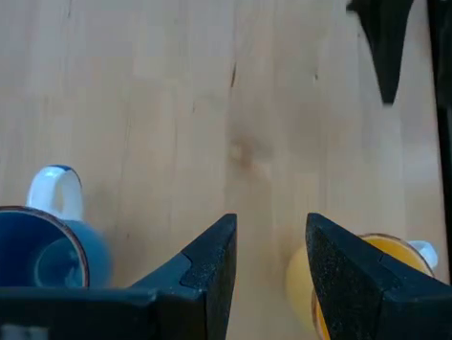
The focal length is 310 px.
How far is the blue mug at (14, 253) laterally from where the fingertips are?
(1) 17.2cm right
(2) 17.2cm left

(2) 17.2cm left

Along the approach direction, how far is the blue mug at (14, 253) past the fingertips?
(1) 3.3cm
(2) 5.4cm
(3) 8.8cm

(3) 8.8cm

tell me up or down in the wrist image to point at the blue mug at (14, 253)
(1) down
(2) up

(1) down

